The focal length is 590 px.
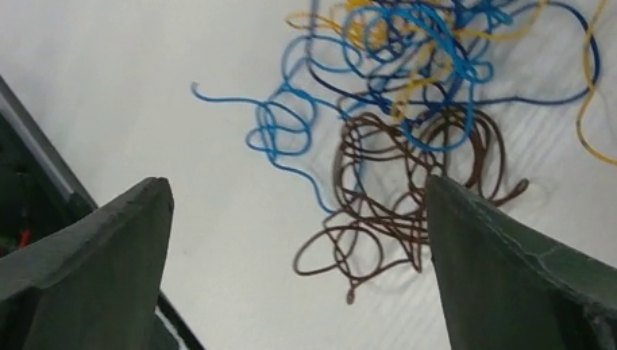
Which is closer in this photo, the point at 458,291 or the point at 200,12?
the point at 458,291

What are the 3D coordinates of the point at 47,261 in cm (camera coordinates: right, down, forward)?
(-4.0, 1.3, 9.1)

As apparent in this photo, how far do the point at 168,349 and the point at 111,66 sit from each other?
202 millimetres

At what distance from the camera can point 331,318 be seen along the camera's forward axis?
31.1 centimetres

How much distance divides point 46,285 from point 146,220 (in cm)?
4.7

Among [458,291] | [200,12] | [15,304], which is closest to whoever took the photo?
[15,304]

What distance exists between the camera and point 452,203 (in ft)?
0.414

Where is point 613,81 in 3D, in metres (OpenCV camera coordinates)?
(0.124, -0.038, 0.234)

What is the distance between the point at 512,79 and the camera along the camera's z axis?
25.7cm

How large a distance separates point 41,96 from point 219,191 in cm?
21.9

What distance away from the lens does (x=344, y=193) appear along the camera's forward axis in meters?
0.305

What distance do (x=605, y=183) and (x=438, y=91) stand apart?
8.2cm

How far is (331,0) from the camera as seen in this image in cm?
31.3

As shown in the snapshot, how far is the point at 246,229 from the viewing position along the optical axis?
0.345 m

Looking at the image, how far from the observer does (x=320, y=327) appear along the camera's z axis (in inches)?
12.37

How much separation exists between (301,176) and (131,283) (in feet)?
0.683

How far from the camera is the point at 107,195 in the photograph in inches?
16.59

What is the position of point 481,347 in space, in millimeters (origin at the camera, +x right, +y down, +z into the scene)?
(31, 31, 109)

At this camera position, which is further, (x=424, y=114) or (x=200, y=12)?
(x=200, y=12)

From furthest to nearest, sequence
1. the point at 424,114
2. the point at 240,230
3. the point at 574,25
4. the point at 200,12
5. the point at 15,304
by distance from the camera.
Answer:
the point at 200,12
the point at 240,230
the point at 424,114
the point at 574,25
the point at 15,304

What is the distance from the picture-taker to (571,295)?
0.076 metres

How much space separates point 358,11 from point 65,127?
0.271 m

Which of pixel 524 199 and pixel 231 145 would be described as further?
pixel 231 145
